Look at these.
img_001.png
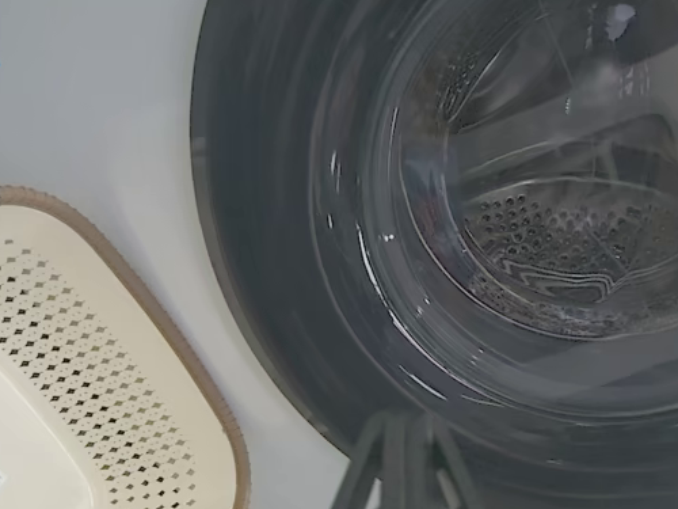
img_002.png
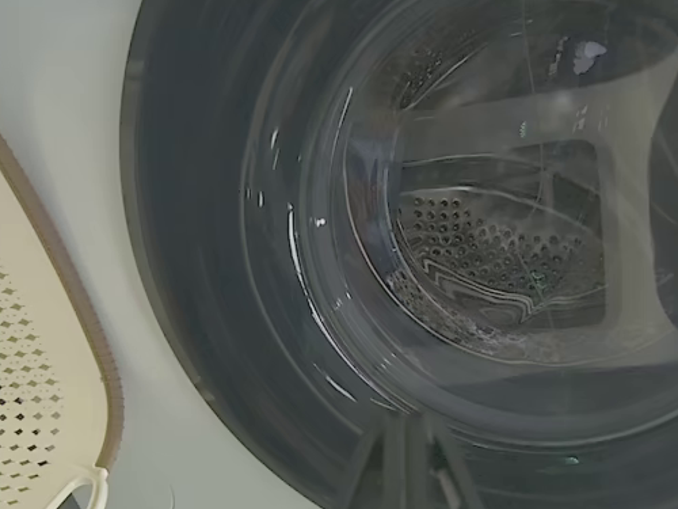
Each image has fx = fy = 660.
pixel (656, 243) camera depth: 37 cm.
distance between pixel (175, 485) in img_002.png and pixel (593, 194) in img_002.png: 37 cm.
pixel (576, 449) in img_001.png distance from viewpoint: 43 cm.
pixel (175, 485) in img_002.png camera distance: 51 cm.
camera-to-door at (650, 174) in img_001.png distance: 37 cm.
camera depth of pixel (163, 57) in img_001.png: 40 cm.
